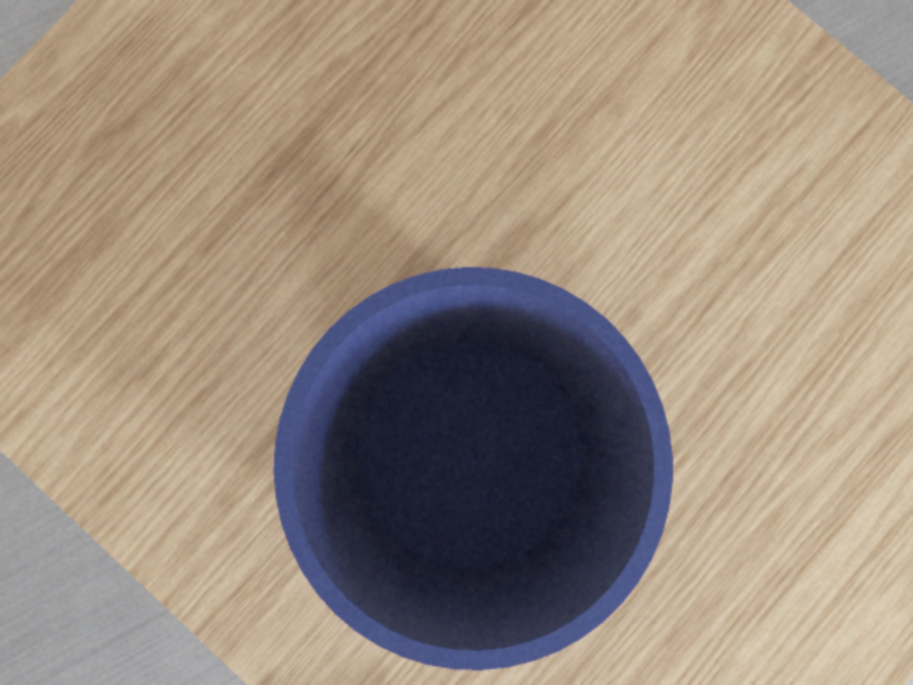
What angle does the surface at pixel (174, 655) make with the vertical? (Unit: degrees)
90
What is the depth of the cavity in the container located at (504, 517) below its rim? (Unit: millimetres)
94
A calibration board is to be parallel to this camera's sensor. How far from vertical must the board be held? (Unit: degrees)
84
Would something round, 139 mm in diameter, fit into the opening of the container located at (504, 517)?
no
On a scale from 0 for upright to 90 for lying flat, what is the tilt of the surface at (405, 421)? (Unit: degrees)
90
